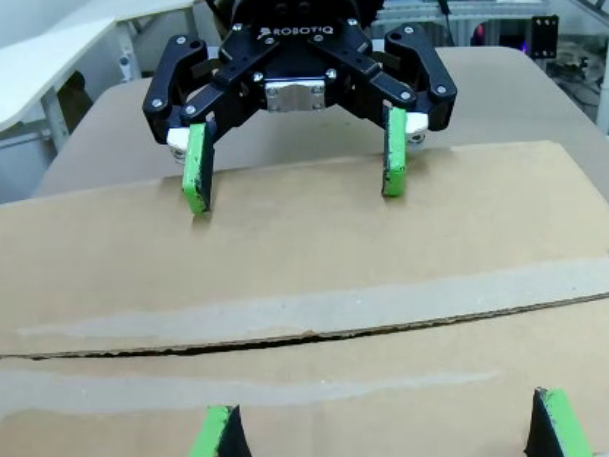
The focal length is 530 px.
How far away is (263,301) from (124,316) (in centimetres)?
5.7

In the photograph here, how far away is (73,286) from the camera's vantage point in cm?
22.2

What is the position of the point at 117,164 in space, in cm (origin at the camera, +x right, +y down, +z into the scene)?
(-19.5, -6.8, 52.7)

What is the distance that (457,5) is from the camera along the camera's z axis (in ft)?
4.638

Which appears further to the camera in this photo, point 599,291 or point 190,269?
point 190,269

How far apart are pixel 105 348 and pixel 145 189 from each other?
11.1 cm

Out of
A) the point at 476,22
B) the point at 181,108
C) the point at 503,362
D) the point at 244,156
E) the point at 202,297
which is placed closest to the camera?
the point at 503,362

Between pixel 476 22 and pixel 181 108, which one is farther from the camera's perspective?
pixel 476 22

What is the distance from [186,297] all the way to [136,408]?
0.053 metres

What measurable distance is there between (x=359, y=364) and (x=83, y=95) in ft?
7.108

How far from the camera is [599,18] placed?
1.611m

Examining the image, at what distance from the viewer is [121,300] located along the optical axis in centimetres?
21.1

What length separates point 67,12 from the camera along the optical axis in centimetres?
215.7

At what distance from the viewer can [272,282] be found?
0.208 metres

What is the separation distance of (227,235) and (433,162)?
0.362 feet

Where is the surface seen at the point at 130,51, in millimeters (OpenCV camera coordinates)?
(-553, -558, 1555)

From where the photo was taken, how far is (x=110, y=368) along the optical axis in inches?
7.18

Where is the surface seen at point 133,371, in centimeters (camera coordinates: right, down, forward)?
(-6.2, 5.1, 18.0)

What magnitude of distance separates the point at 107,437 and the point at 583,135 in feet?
1.642

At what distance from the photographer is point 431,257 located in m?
0.209

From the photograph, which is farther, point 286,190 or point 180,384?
point 286,190

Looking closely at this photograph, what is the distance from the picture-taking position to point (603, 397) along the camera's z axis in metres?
0.144

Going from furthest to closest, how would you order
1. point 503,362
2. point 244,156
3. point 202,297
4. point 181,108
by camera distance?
point 244,156 → point 181,108 → point 202,297 → point 503,362
